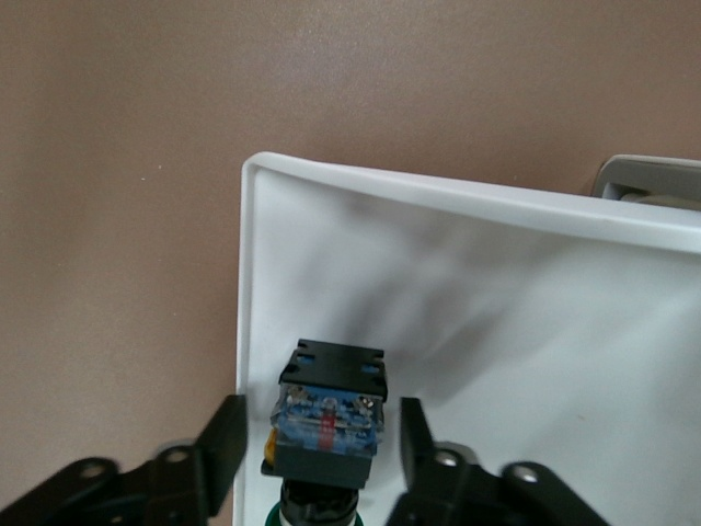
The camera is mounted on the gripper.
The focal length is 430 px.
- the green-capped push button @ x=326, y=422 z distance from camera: 136 millimetres.
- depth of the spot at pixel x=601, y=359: 154 millimetres.
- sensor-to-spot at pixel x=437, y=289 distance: 158 millimetres.
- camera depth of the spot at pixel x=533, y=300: 152 millimetres.
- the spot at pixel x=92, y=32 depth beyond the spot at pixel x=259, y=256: 38 millimetres.
